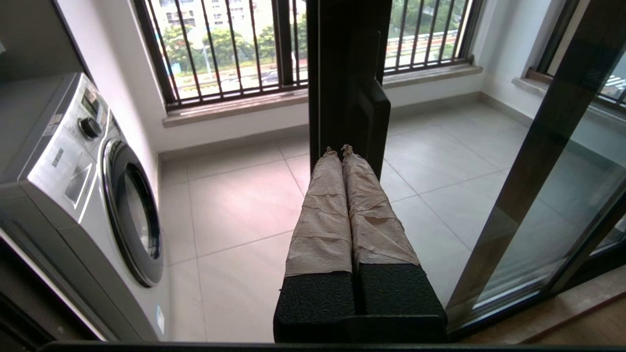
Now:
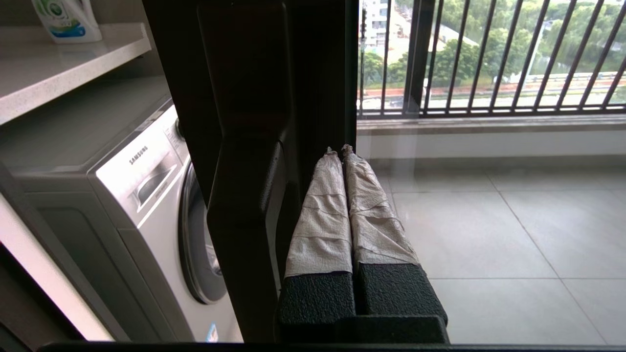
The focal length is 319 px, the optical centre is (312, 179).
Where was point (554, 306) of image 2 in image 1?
[417, 215]
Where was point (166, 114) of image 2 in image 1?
[66, 116]
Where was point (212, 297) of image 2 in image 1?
[154, 280]
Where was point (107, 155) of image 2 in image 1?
[29, 161]
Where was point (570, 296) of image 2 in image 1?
[426, 205]
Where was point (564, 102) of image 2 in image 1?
[400, 63]
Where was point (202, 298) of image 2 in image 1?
[147, 282]
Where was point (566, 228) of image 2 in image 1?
[417, 159]
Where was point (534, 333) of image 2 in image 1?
[408, 237]
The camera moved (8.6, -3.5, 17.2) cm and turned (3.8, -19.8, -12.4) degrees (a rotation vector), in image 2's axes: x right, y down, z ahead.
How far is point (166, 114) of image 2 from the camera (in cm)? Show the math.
Match in image 1: (66, 116)
Lens distortion: small
With the camera's turn undone = (66, 116) rotated by (-3.8, 19.8, 12.4) degrees = (223, 114)
Disparity in x = 223 - 166 = 57 px
Pixels from centre = 223 - 312 = -89 px
Depth = (focal length * move right - pixels from centre * move ahead) / disparity = (319 * 8.6 - (-89) * 17.2) / 57 = (2743.4 - (-1530.8)) / 57 = 4274.2 / 57 = 75.0 cm
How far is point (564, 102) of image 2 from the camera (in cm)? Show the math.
Match in image 1: (400, 63)
Lens distortion: small
With the camera's turn undone = (400, 63) rotated by (-3.8, 19.8, 12.4) degrees = (559, 105)
Disparity in x = 559 - 564 = -5 px, too small to triangulate
Depth by eye ~ 226.2 cm
